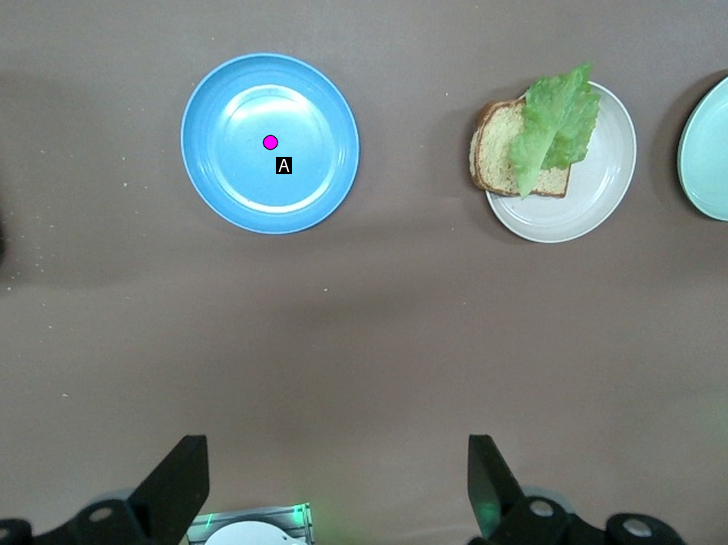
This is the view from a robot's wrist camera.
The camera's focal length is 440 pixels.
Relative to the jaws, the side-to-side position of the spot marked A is 10.5 centimetres left.
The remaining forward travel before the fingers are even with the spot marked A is 36.7 centimetres.
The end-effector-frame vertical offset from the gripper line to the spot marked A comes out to 18.9 centimetres up.
